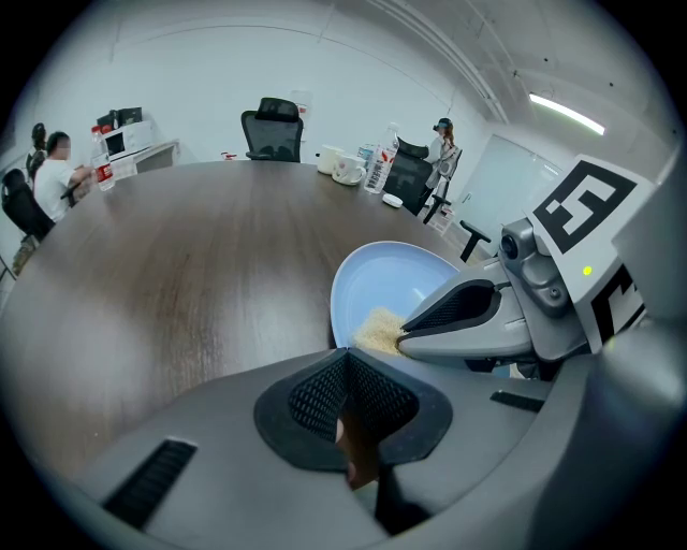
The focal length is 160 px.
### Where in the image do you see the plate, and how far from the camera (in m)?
x=397, y=280, 0.2 m

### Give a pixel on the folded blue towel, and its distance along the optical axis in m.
folded blue towel not visible

